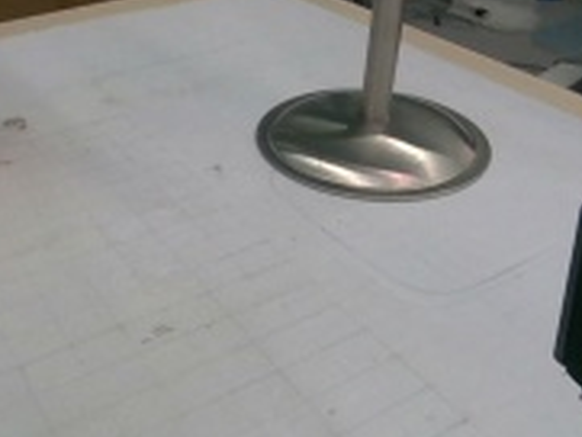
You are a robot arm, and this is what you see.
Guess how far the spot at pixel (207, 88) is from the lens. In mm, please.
It's roughly 535 millimetres from the lens.
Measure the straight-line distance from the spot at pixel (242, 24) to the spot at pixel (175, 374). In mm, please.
Close to 442 millimetres.
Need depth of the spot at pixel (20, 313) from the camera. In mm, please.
It's roughly 315 millimetres from the lens.
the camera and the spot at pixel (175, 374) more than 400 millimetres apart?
no
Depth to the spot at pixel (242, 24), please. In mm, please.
About 657 millimetres from the camera.
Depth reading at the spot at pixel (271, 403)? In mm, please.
Its depth is about 283 millimetres.
